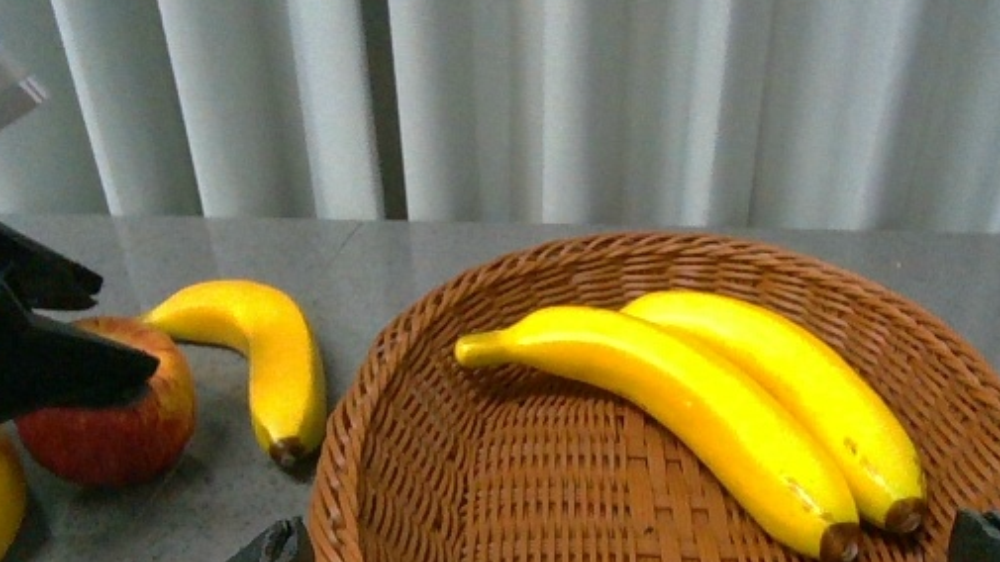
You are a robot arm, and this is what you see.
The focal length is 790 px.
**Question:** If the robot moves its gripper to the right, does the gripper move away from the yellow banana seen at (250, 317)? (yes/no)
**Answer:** Yes

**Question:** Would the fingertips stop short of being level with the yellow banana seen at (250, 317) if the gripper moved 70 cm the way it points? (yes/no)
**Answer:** No

